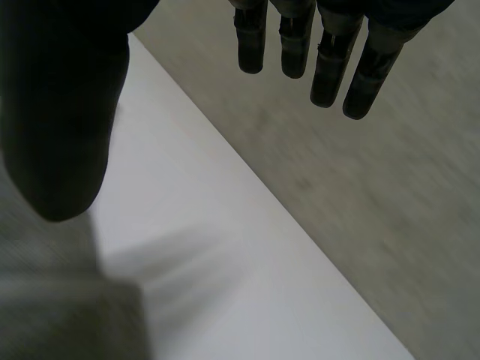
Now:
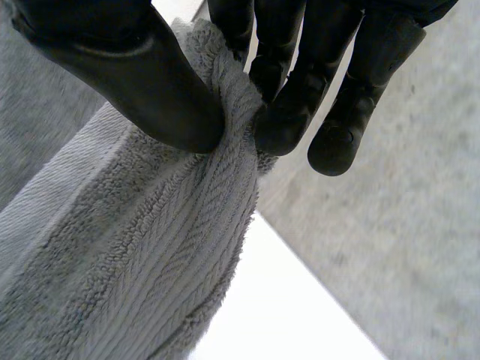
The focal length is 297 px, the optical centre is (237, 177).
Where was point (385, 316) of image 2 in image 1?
[342, 235]
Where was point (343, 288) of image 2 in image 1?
[306, 212]
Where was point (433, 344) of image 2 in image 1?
[381, 257]
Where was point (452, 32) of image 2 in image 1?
out of view
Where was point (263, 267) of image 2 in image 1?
[231, 189]
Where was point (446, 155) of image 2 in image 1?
[414, 82]
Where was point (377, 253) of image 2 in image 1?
[340, 178]
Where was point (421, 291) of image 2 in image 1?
[376, 211]
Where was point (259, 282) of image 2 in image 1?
[227, 201]
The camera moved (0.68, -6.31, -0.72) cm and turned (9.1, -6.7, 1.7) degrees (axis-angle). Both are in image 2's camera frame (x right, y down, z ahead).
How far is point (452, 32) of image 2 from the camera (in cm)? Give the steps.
Same point in image 1: out of view, so can't triangulate
Depth ≈ 54.5 cm
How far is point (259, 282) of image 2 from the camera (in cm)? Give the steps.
Same point in image 1: (227, 201)
Lens distortion: small
With the camera's turn undone = (227, 201) rotated by (-9.1, 6.7, -1.7) degrees = (264, 249)
Disparity in y = 249 - 282 = -33 px
Pixels from centre = 249 - 177 = 72 px
Depth = (focal length · move down - pixels from centre · move ahead) / disparity = (297 · (-6.31) - 72 · (-0.72)) / (-33) = (-1874.07 - (-51.84)) / (-33) = -1822.23 / (-33) = 55.2 cm
